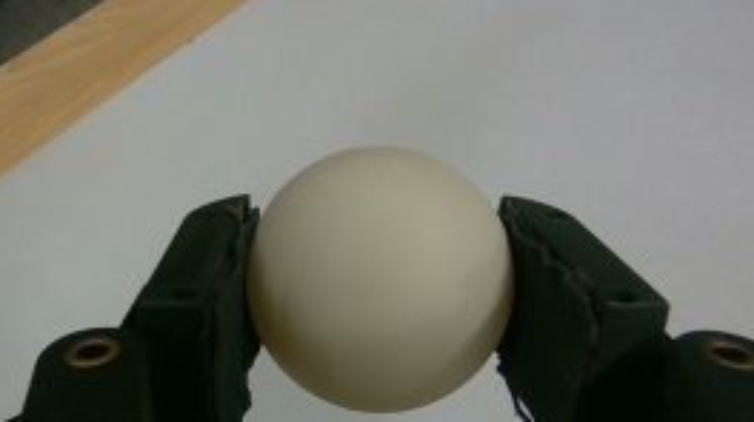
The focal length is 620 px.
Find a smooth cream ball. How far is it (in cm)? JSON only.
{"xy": [378, 278], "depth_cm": 8.2}
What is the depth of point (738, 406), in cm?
6.1
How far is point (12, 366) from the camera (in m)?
0.266
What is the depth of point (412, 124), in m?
0.337
